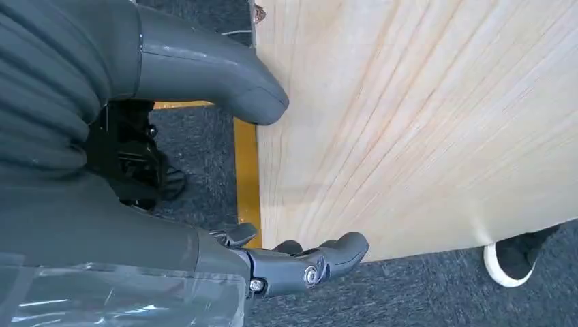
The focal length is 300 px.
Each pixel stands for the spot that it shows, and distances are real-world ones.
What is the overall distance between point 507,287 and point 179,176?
91.7 cm

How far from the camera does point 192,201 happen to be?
72.0 centimetres

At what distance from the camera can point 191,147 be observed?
782 mm

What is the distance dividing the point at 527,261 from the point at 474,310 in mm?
212

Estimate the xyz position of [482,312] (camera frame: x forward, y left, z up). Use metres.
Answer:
(0.756, -0.501, -0.381)

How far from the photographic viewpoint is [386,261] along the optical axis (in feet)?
2.555

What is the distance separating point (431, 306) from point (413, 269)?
0.094 metres

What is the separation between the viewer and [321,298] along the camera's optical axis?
71.8 cm

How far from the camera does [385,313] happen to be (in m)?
0.721

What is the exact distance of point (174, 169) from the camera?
730 millimetres

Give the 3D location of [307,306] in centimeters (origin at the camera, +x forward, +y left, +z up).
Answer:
(70.6, -4.4, -33.8)

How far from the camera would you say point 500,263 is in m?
0.794

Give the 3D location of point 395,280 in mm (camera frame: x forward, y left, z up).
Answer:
(762, -276, -298)

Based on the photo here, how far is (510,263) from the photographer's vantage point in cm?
79.6

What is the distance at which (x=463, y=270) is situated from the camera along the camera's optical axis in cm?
79.7

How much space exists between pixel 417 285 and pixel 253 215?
462mm

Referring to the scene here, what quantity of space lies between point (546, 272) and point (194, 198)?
994 millimetres

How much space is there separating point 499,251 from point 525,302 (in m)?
0.141
